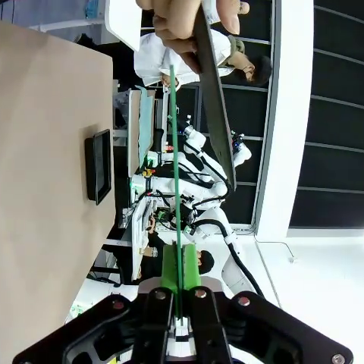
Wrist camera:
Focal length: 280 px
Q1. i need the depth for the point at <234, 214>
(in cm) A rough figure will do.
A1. 539

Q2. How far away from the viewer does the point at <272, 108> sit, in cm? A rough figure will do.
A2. 443

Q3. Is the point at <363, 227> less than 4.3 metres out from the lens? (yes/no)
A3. no

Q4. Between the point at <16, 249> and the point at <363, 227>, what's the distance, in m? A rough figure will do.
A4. 6.75

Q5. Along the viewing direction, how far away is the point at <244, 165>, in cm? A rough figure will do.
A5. 501

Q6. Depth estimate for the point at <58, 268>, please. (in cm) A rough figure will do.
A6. 52

